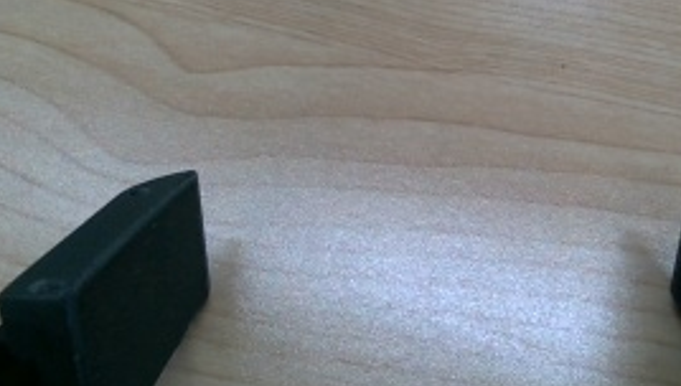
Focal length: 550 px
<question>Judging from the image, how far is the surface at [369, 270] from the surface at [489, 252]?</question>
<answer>0.9 inches</answer>
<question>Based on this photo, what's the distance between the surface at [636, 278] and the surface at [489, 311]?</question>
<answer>1.1 inches</answer>
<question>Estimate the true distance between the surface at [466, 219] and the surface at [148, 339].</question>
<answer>2.3 inches</answer>
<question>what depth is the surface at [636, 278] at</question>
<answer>3.8 inches</answer>
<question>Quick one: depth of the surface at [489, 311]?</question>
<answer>3.8 inches</answer>
